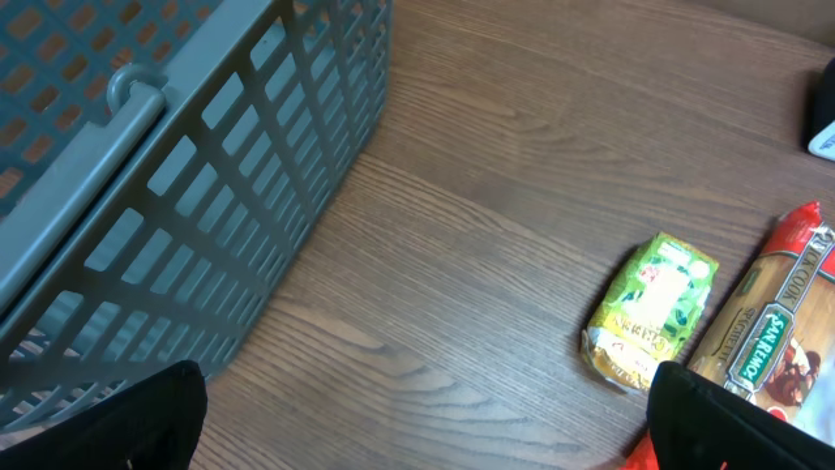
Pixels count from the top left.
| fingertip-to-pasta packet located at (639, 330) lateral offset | 181 mm right |
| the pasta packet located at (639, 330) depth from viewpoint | 345 mm |
